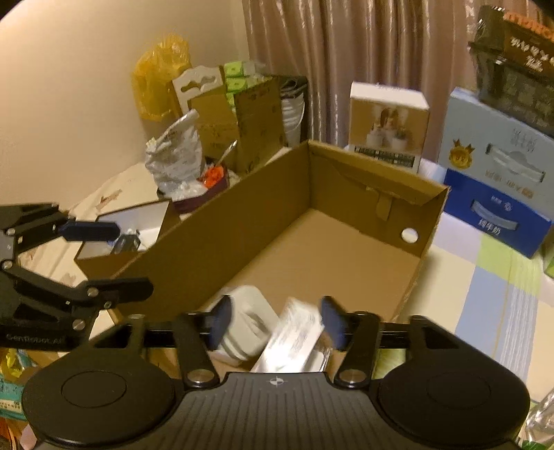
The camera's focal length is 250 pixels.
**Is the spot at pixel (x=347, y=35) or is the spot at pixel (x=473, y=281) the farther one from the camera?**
the spot at pixel (x=347, y=35)

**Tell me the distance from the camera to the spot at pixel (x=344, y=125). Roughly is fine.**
1374mm

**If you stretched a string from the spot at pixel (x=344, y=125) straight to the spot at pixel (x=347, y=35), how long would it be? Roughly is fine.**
546mm

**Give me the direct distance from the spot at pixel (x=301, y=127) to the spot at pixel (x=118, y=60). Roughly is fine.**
1133mm

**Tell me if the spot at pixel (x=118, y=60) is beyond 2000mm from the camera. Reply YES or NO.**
NO

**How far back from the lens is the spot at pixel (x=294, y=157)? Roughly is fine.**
340mm

